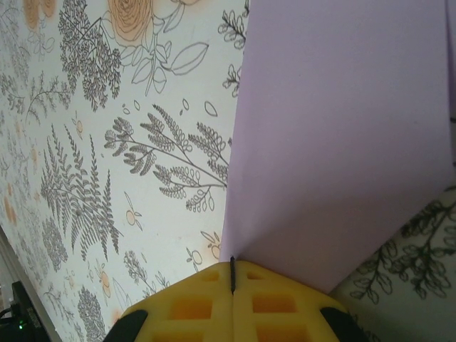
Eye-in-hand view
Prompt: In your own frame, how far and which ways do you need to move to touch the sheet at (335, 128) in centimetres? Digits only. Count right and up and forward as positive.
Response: (2.4, 5.3, -0.6)

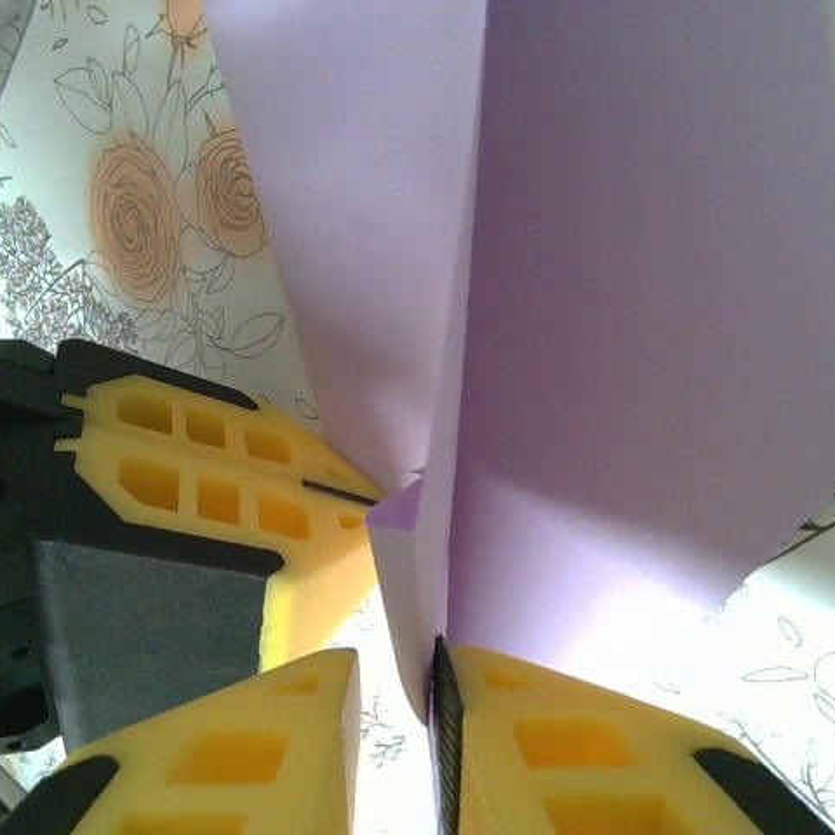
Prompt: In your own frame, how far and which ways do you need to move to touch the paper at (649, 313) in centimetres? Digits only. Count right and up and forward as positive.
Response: (3.6, 4.4, 2.5)

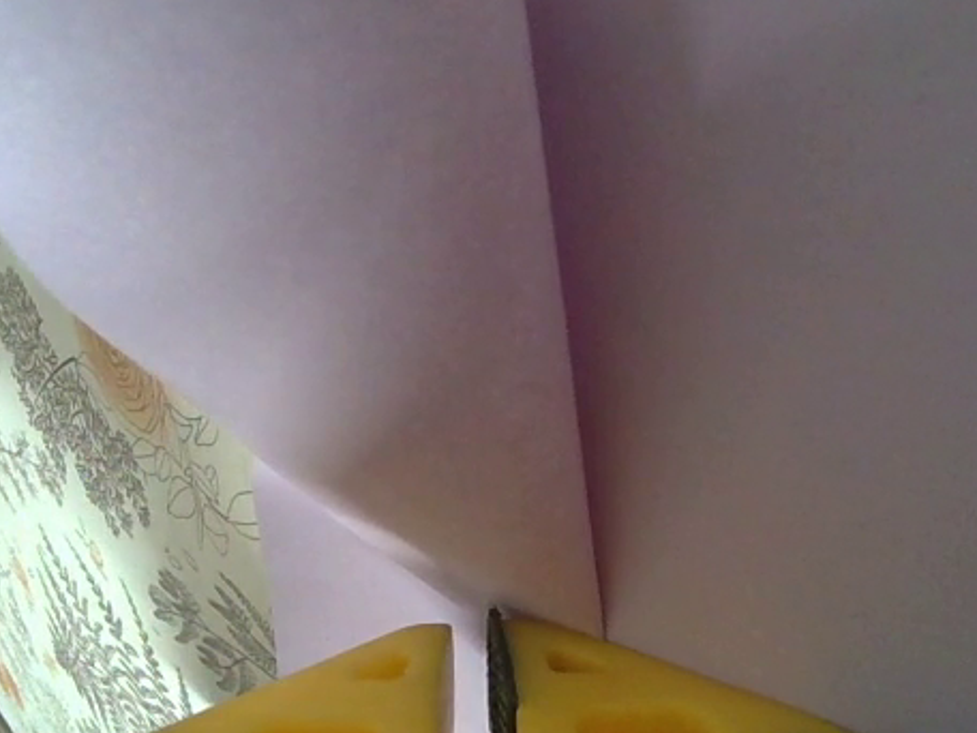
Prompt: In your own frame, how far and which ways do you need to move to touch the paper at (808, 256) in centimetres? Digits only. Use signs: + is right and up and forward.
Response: (2.1, 5.3, -1.7)

